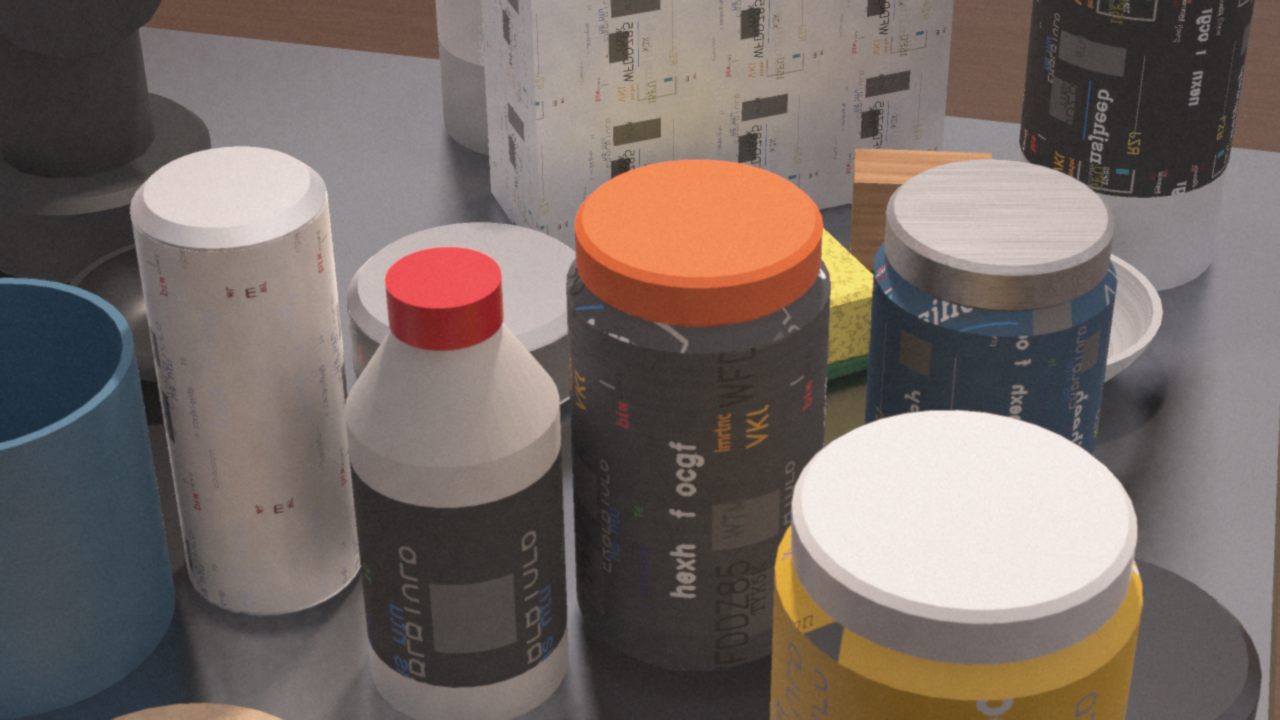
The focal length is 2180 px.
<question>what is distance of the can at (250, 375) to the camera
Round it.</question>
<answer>60 centimeters</answer>
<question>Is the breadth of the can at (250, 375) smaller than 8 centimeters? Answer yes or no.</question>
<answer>yes</answer>
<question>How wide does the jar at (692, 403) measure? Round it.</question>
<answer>7 centimeters</answer>
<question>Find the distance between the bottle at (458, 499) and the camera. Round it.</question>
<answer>56 centimeters</answer>
